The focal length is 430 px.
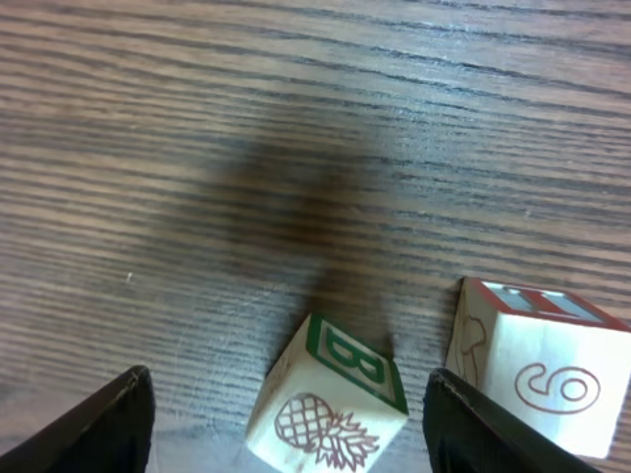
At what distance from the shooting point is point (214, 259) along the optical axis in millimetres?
128

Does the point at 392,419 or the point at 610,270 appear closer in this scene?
the point at 392,419

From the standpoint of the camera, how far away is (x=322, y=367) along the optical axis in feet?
0.321

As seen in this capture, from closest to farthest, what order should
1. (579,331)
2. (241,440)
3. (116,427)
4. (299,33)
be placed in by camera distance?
(116,427) < (579,331) < (299,33) < (241,440)

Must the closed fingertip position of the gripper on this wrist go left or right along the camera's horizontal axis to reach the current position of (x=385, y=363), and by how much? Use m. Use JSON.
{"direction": "right", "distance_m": 0.027}

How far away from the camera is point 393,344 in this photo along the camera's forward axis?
0.129m

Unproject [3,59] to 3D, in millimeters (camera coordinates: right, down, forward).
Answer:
(-93, -53, 120)

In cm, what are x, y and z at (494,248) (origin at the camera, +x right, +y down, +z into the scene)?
(5.0, 0.3, 12.3)

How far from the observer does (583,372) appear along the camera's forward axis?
96mm

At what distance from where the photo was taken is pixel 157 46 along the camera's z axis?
11.8 centimetres

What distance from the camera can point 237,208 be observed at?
4.90 inches

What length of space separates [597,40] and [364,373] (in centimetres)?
10.3

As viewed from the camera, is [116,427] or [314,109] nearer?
[116,427]

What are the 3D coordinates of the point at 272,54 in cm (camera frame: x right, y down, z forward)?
(-1.2, -5.0, 11.6)

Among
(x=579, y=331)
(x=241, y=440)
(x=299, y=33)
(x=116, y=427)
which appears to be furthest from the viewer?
(x=241, y=440)

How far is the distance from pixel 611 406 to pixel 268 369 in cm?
8.7

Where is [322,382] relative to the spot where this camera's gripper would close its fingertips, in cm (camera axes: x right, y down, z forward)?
(0.8, -0.1, 0.3)

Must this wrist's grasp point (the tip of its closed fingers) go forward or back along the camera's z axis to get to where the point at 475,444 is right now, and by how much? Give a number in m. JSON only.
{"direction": "back", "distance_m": 0.022}

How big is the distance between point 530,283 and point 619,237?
0.085 feet

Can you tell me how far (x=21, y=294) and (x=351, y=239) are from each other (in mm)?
109

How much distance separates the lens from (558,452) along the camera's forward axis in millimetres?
62

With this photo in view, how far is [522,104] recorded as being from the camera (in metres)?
0.116

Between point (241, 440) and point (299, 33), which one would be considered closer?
point (299, 33)

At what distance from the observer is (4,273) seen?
0.132m

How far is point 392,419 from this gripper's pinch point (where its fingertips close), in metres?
0.025

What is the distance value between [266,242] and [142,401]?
5.5 cm

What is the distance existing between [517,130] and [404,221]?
0.038m
